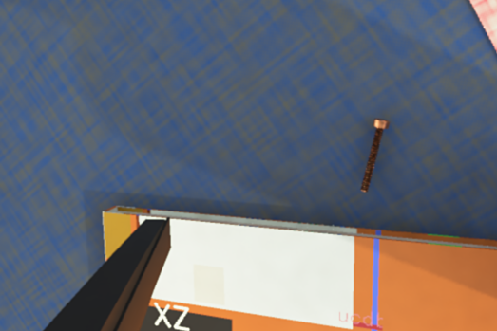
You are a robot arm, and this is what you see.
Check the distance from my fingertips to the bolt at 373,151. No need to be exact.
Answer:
74 millimetres
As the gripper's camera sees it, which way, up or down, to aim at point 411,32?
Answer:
up
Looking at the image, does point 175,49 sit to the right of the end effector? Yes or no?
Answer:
no
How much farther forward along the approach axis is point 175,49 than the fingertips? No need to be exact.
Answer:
103 millimetres
